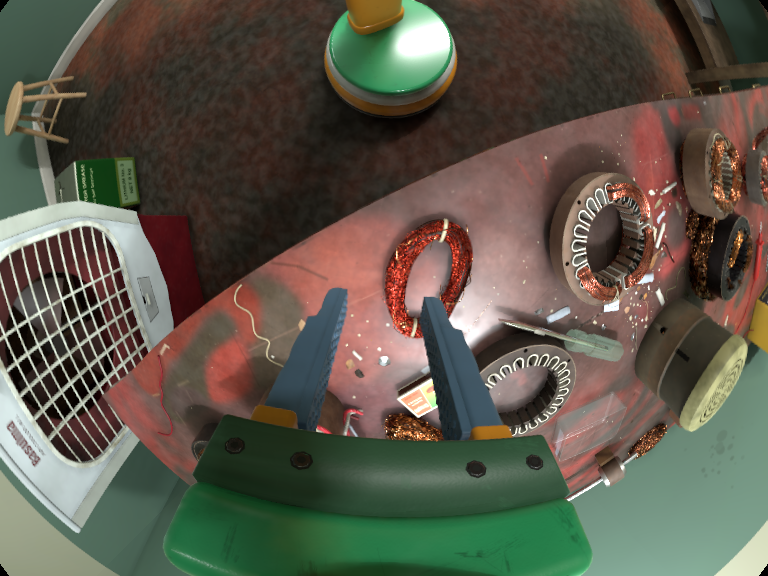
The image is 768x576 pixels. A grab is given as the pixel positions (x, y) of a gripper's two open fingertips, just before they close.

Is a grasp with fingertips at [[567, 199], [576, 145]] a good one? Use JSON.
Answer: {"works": false, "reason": "finger_hits_object"}

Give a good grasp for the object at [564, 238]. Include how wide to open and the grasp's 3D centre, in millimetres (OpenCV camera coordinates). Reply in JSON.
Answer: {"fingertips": [[604, 213], [614, 163]], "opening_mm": 51, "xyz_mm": [214, -94, 198]}

